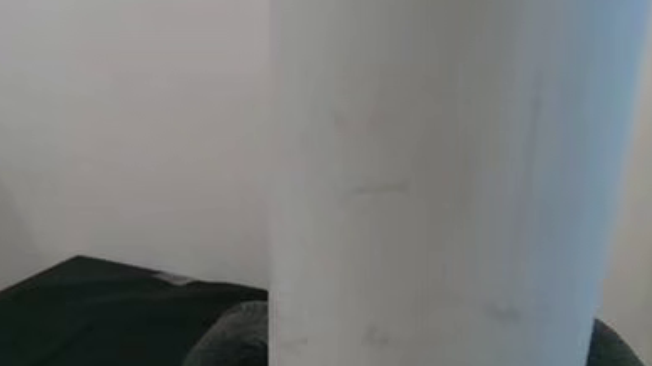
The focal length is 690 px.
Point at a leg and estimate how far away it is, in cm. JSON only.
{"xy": [436, 235], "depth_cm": 5.4}
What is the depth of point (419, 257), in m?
0.05
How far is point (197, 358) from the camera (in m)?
0.08
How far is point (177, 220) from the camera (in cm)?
84.8
